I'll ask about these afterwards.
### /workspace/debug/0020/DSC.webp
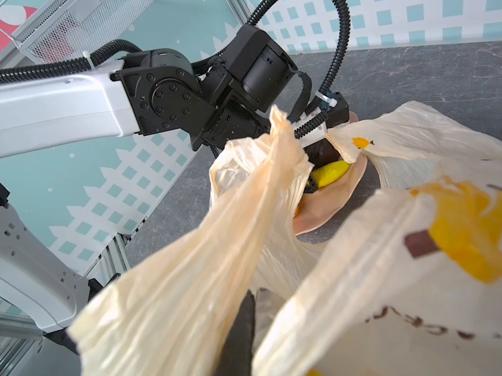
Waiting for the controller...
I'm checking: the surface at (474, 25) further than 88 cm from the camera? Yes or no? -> no
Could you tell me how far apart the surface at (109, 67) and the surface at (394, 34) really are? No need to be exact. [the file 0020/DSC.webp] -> 57 cm
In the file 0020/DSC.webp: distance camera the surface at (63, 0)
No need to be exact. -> 47 cm
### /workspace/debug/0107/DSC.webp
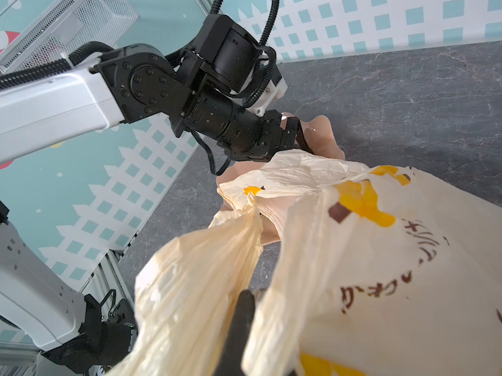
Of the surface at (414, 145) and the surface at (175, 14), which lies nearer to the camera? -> the surface at (414, 145)
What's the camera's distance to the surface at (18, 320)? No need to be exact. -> 33 cm
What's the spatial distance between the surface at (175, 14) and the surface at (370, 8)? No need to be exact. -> 52 cm
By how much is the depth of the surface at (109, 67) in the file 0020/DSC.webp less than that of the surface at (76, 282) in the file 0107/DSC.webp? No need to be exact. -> 48 cm
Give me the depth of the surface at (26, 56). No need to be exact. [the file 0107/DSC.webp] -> 41 cm
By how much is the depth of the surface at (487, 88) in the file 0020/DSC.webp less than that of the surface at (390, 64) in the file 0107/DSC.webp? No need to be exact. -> 12 cm
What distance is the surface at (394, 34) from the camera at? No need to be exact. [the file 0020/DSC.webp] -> 50 cm
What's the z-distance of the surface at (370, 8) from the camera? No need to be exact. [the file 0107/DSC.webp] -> 47 cm
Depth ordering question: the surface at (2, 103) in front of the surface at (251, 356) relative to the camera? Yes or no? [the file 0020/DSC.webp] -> no
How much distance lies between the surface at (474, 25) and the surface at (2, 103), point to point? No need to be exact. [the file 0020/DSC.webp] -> 67 cm
